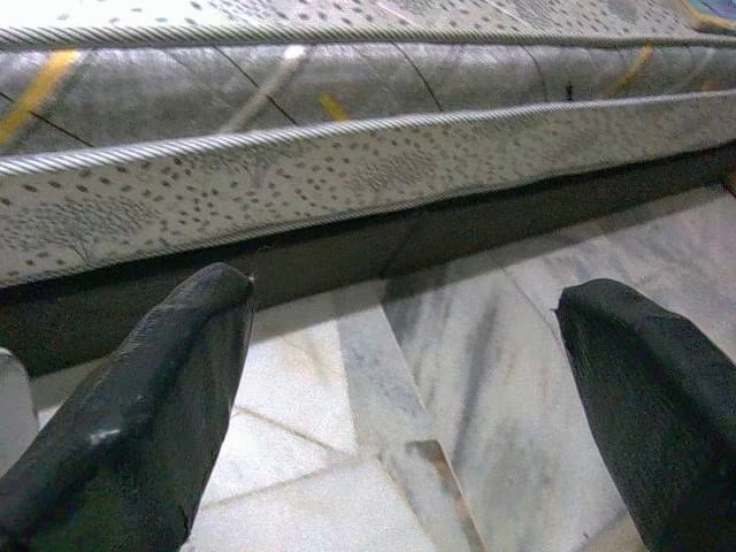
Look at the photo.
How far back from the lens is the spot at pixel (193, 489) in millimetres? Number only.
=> 73
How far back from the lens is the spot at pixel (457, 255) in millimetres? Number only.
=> 845
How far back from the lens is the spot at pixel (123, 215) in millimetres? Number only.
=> 373
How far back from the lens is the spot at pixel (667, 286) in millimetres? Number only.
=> 1005
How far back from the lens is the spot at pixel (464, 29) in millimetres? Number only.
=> 433
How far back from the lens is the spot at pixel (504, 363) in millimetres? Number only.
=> 793
